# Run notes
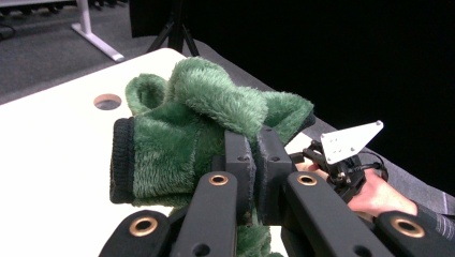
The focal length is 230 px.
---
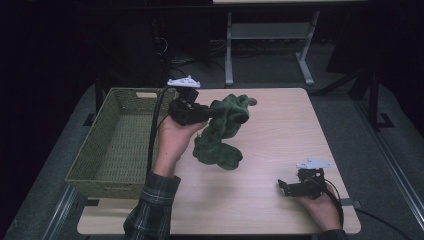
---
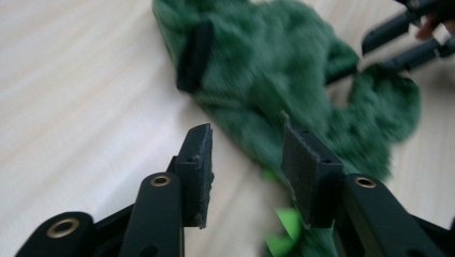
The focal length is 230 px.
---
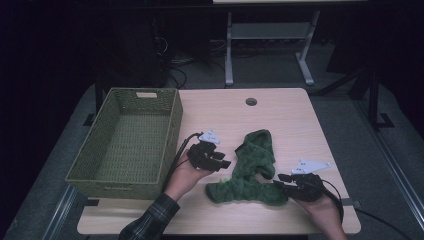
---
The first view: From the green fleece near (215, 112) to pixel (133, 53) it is 184.6cm.
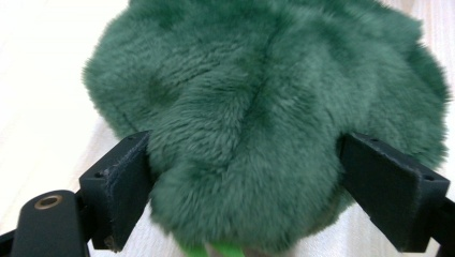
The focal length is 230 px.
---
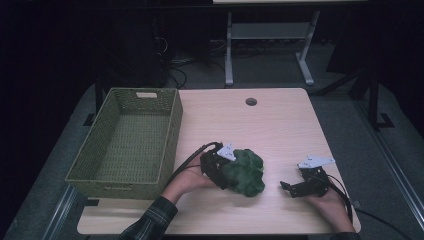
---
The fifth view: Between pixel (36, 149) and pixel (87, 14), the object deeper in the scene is pixel (87, 14).
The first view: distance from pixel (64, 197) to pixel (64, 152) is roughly 7.5cm
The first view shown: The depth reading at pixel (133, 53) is 171.9cm.
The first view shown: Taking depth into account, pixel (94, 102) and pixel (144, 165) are 39.8cm apart.
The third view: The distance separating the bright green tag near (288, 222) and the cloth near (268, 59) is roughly 11.2cm.
